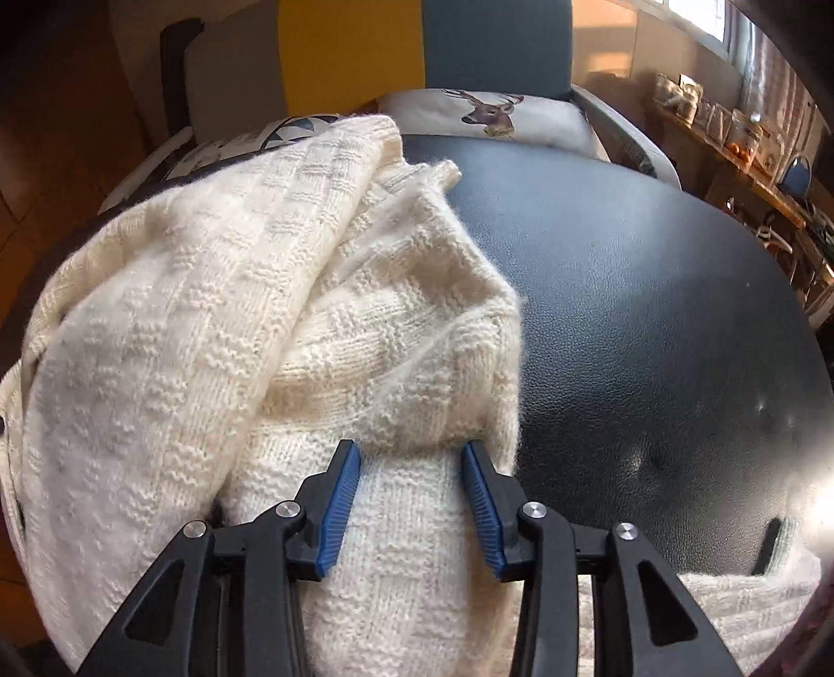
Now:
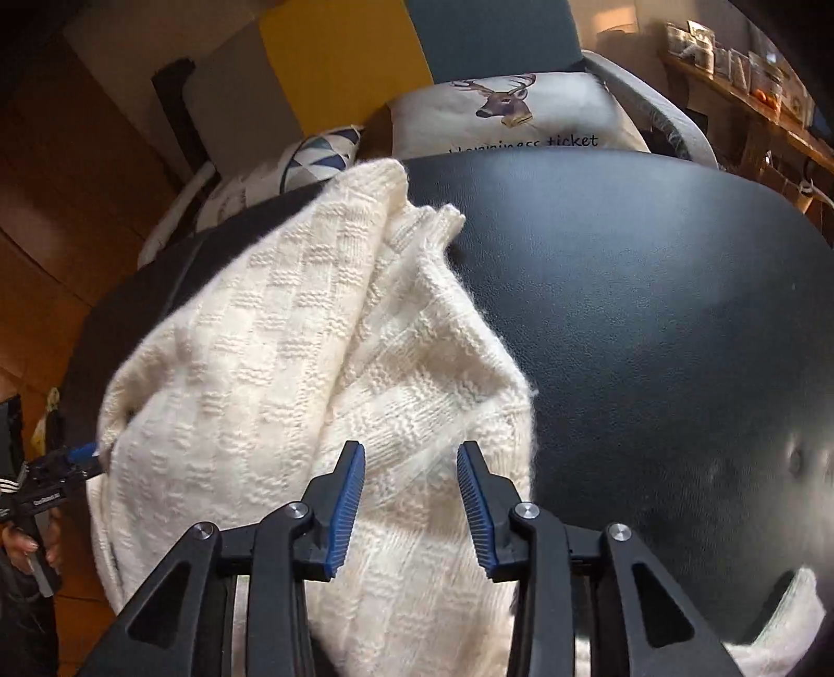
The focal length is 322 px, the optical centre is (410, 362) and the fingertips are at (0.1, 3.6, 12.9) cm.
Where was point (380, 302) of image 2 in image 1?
[371, 227]
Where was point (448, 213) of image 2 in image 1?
[447, 165]
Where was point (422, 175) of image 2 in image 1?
[414, 146]
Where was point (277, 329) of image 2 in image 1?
[265, 213]
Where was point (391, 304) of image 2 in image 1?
[383, 228]
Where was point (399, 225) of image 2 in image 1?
[394, 174]
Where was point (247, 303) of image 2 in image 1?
[235, 192]
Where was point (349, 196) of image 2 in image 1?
[344, 135]
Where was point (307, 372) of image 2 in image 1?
[296, 246]
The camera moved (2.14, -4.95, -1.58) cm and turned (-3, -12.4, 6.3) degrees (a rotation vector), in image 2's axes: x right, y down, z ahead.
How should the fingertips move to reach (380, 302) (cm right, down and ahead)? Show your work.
In image 1: (371, 227)
Lens distortion: too large to triangulate
Depth ≈ 17.7 cm
Right of the camera = (x - centre x) · depth / focal length = (380 - 410) · 17.7 / 322 = -1.6 cm
Down from the camera = (y - centre y) · depth / focal length = (302 - 362) · 17.7 / 322 = -3.3 cm
From the fingertips = (right, down, depth) - fingertips = (-1.6, -3.3, 17.7) - (0.1, 3.6, 12.9) = (-1.7, -6.9, 4.8) cm
Between the fingers? no
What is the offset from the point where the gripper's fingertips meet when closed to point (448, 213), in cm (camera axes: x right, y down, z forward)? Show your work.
In image 1: (447, 165)
Lens distortion: too large to triangulate
Depth ≈ 18.9 cm
Right of the camera ≈ 2.4 cm
Down from the camera ≈ -9.6 cm
From the fingertips = (right, down, depth) - fingertips = (2.4, -9.6, 18.9) - (0.1, 3.6, 12.9) = (2.3, -13.2, 6.0) cm
Between the fingers? no
